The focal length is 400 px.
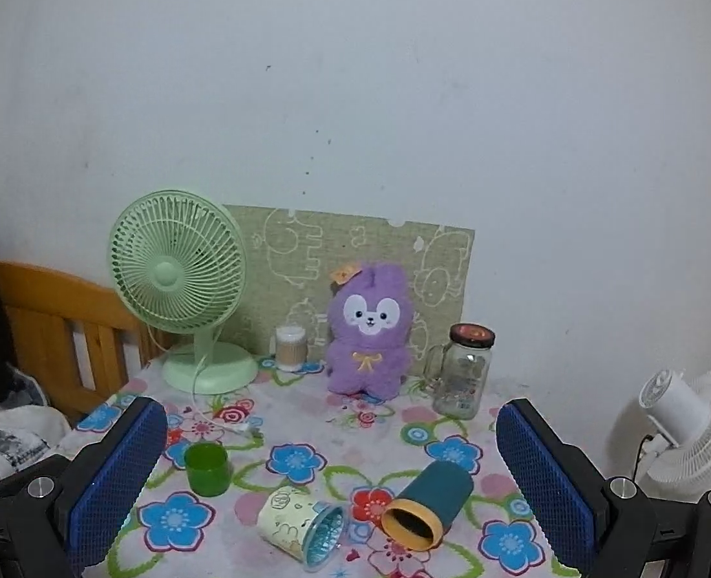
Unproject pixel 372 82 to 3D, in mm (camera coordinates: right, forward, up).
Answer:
(33, 619, 354)

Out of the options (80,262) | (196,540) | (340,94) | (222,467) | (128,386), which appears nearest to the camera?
(196,540)

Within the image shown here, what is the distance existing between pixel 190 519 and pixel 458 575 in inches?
11.38

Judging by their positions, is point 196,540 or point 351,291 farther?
point 351,291

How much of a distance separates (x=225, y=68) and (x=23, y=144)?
581 mm

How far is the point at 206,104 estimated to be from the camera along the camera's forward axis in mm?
644

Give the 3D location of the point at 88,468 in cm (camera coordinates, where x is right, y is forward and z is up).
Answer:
(-5.9, 6.7, -4.0)

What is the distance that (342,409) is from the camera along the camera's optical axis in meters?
0.61

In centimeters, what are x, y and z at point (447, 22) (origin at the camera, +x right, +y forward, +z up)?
(17.0, 57.7, 46.9)

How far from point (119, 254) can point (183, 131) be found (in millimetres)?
291

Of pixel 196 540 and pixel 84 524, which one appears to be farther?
pixel 196 540

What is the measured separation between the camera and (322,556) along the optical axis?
332 mm

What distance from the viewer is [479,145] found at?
0.64 meters

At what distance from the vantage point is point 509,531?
374 millimetres

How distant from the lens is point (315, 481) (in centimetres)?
44.7

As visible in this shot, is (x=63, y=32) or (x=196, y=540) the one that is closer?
(x=196, y=540)

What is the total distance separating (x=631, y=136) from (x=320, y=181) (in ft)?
2.03

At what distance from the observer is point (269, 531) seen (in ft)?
1.04

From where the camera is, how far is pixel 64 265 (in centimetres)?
75.0

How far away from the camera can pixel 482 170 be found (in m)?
0.65

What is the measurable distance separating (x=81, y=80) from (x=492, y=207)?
0.90 m

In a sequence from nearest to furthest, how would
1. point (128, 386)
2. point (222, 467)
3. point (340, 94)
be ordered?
point (222, 467), point (128, 386), point (340, 94)

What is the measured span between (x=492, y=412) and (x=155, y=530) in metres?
0.54
